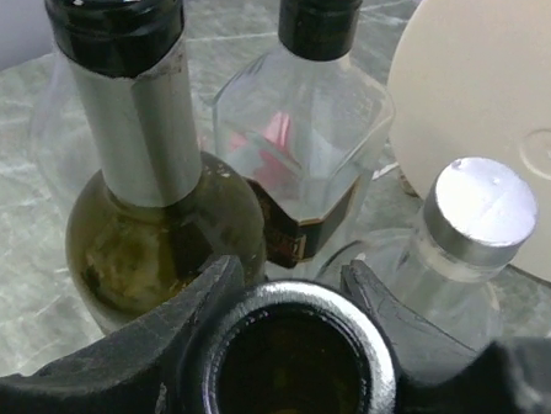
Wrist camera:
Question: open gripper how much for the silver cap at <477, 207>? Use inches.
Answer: 1.2 in.

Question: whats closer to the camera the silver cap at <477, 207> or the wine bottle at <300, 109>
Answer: The silver cap.

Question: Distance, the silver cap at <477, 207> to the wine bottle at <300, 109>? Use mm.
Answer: 84 mm.

